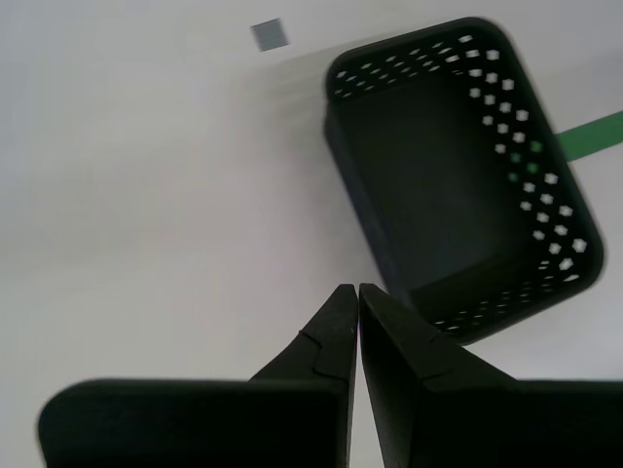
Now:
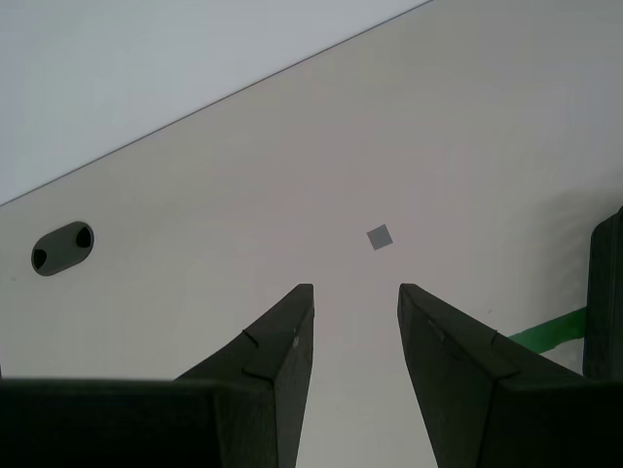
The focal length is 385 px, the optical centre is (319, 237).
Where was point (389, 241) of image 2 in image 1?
[285, 42]
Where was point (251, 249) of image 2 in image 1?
[55, 25]
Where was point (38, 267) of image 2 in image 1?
out of view
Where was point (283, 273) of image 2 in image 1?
[112, 68]
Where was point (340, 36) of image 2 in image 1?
out of view
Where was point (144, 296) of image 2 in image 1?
out of view
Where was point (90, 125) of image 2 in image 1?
out of view
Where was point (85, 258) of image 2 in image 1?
out of view
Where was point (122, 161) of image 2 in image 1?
out of view
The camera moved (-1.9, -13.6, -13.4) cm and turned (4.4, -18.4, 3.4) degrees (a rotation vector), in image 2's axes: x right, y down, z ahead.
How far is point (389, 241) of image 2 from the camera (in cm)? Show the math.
In image 1: (285, 42)
Lens distortion: small
Corrected for the turn = (285, 42) rotated by (-4.4, 18.4, -3.4) degrees = (399, 73)
Parallax in y = 73 - 241 = -168 px
Pixels from centre = 73 - 237 = -164 px
Depth = (focal length · move down - pixels from centre · move ahead) / parallax = (385 · (-13.6) - (-164) · (-13.4)) / (-168) = (-5236 - 2197.6) / (-168) = -7433.6 / (-168) = 44.2 cm
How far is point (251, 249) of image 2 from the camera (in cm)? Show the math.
In image 1: (55, 25)
Lens distortion: small
Corrected for the turn = (55, 25) rotated by (-4.4, 18.4, -3.4) degrees = (205, 99)
Parallax in y = 99 - 249 = -150 px
Pixels from centre = 99 - 237 = -138 px
Depth = (focal length · move down - pixels from centre · move ahead) / parallax = (385 · (-13.6) - (-138) · (-13.4)) / (-150) = (-5236 - 1849.2) / (-150) = -7085.2 / (-150) = 47.2 cm
